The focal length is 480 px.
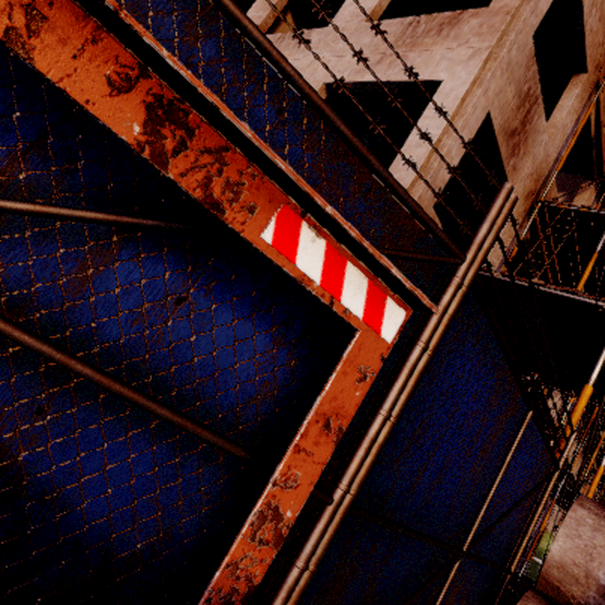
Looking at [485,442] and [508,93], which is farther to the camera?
[508,93]

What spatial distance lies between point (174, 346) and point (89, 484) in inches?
19.3

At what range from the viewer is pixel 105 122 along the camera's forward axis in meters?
1.02

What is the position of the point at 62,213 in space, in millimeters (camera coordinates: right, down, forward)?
(-642, -237, 1239)

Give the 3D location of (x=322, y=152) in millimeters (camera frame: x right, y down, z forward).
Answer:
(65, -549, 1743)

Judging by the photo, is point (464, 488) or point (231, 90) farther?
point (464, 488)

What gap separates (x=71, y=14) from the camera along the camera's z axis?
0.96 metres

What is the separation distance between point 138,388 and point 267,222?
0.69 m

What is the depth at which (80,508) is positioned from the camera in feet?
4.69

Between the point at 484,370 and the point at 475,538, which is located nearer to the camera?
the point at 484,370

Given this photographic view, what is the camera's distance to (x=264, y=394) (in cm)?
172

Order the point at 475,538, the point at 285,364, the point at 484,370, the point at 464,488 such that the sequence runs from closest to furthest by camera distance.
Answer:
the point at 285,364
the point at 484,370
the point at 464,488
the point at 475,538

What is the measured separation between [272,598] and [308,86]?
1.82 m

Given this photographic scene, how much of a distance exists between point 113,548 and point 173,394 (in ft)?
1.68

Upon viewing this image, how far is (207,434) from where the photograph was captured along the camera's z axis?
1544 millimetres

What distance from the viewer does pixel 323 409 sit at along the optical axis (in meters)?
1.44

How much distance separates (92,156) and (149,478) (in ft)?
3.35

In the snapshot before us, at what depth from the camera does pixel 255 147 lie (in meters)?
1.13

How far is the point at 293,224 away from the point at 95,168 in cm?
60

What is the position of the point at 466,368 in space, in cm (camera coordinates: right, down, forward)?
(85, 34, 259)

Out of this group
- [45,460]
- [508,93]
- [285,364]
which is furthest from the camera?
[508,93]

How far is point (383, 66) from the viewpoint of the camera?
972 centimetres

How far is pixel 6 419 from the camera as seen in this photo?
1.32 m
